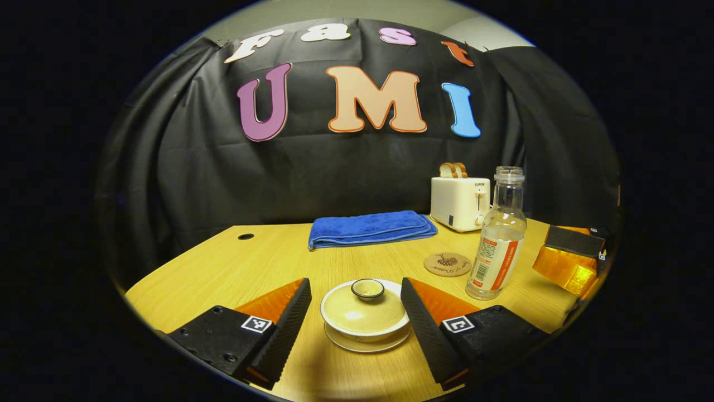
Operator: Measure the straight-line distance from the cream teacup at (x=365, y=318) to the round cork coaster at (x=447, y=264).
A. 85.9cm
B. 22.7cm
C. 11.7cm
D. 44.1cm
Robot: B. 22.7cm
Operator: Depth-wise, the cream teacup at (x=365, y=318) or the wooden table at (x=251, y=262): which comes first?
A. the cream teacup
B. the wooden table
Robot: A. the cream teacup
Operator: How do the folded blue towel at (x=370, y=228) and the round cork coaster at (x=447, y=264) compare, which is closer to the camera?
A. the round cork coaster
B. the folded blue towel
Robot: A. the round cork coaster
Operator: Range to point (x=422, y=144)?
A. 108.9cm
B. 56.7cm
Robot: B. 56.7cm
Operator: When you look at this photo, can you tell me which of the two, the white toaster at (x=460, y=202) or point (x=325, y=337), is positioned farther away from the camera that took it?
A. point (x=325, y=337)
B. the white toaster at (x=460, y=202)
Robot: B. the white toaster at (x=460, y=202)
Operator: Is point (x=328, y=233) in excess of 60cm from the lens?
A. No
B. Yes
Robot: A. No
